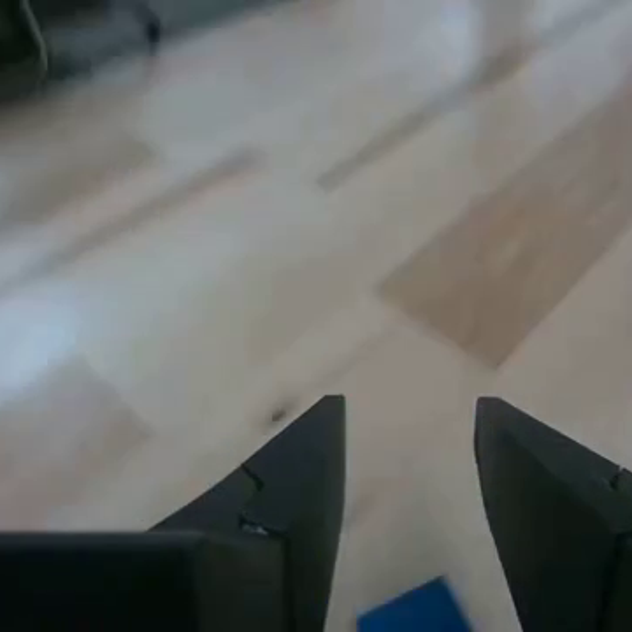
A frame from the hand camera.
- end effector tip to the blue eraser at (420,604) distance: 4.3cm
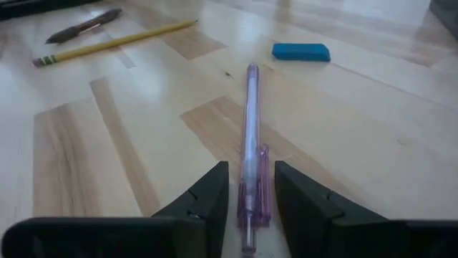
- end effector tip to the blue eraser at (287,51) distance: 12.6cm
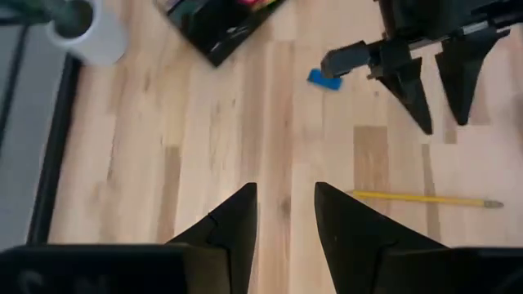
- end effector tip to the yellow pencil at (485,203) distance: 35.7cm
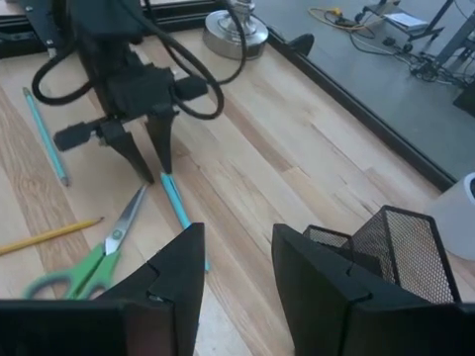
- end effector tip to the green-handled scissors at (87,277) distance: 25.2cm
